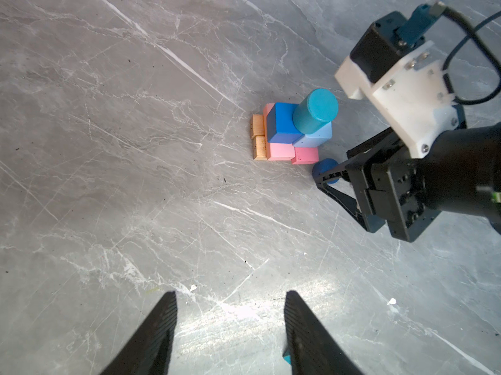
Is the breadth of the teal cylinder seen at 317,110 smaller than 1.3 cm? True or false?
False

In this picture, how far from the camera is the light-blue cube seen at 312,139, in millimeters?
215

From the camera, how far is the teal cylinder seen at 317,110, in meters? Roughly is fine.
0.18

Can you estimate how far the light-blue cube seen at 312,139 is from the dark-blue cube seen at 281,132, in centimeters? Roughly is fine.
4

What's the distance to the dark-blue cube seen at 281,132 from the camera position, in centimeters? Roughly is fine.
21

